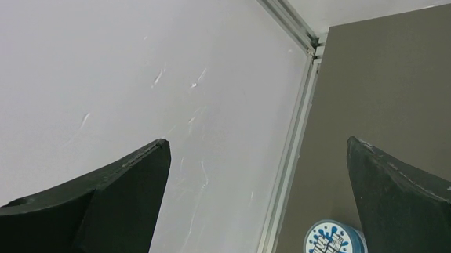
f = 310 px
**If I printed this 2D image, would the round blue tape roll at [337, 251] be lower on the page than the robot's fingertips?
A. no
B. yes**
B.

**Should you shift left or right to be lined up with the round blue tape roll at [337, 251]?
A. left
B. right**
B.

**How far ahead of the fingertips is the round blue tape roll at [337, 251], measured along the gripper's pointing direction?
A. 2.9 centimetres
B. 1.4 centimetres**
B.

